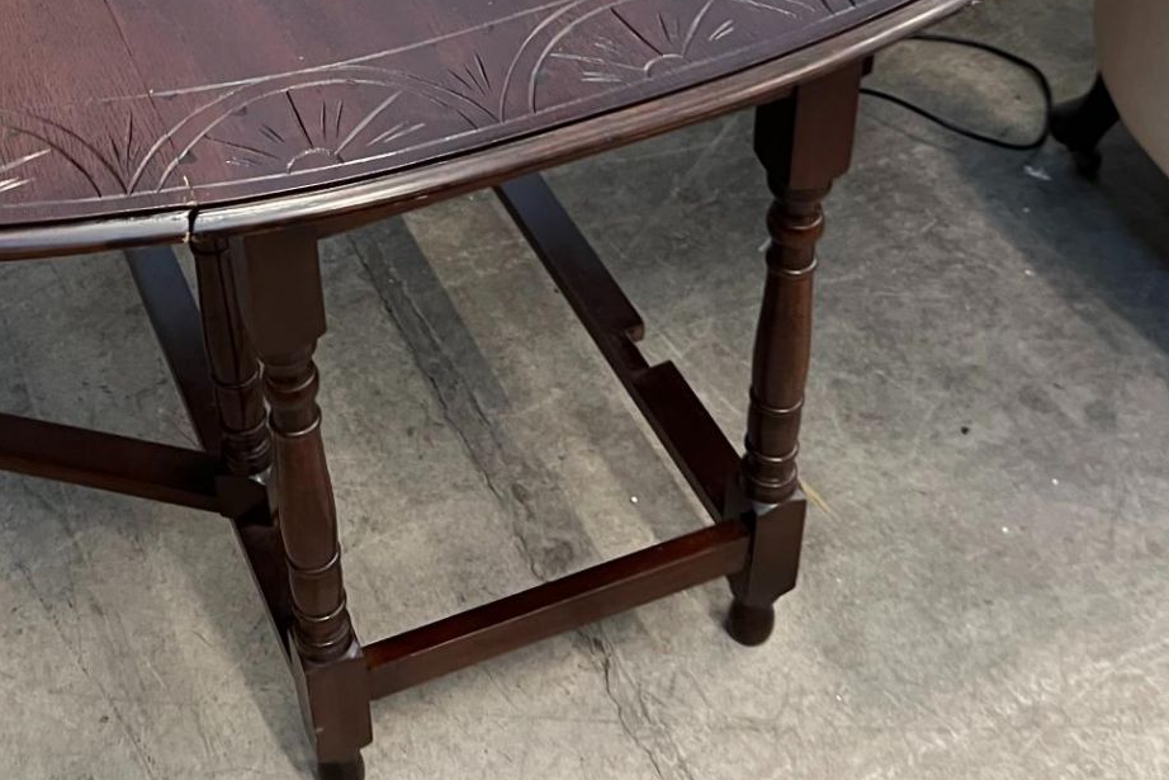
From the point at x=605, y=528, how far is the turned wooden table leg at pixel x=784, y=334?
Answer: 0.43 metres
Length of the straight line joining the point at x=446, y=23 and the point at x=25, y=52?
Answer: 0.32 metres
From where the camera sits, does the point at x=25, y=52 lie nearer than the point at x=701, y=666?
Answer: yes
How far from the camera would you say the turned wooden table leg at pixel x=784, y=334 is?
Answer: 2.00 metres
